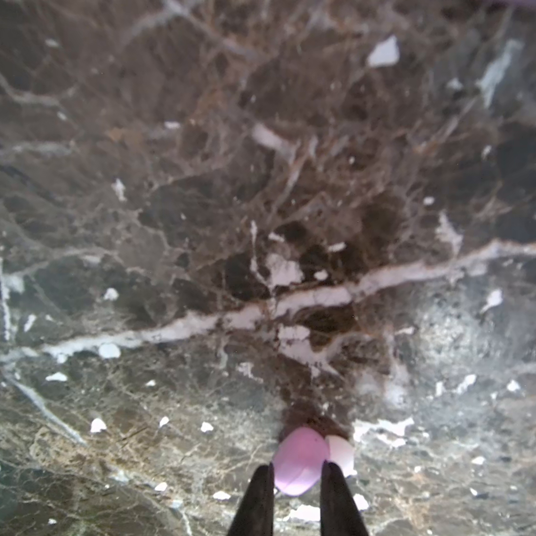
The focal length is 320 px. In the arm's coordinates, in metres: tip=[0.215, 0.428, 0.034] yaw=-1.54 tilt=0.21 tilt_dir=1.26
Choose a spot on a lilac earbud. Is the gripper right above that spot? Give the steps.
Lilac earbud: pixel (298, 460)
Spot straight below the gripper: (294, 466)
Error right in the picture ≈ 0.001 m
Error up in the picture ≈ 0.001 m
Picture right, in the arm's axes = (cos(yaw), sin(yaw)) = (cos(-1.54), sin(-1.54)) = (0.031, -1.000)
Picture up, in the arm's axes = (-sin(yaw), cos(yaw)) = (1.000, 0.031)
Move = error right * picture right + error up * picture up = 0.001 * (0.031, -1.000) + 0.001 * (1.000, 0.031) = (0.001, -0.001) m
New position = tip + move = (0.215, 0.428) + (0.001, -0.001) = (0.216, 0.427) m
Distance to move = sqrt(0.001^2 + (-0.001)^2) = 0.001 m
Lined up (within 0.02 m)? 0.001 < 0.02, so yes
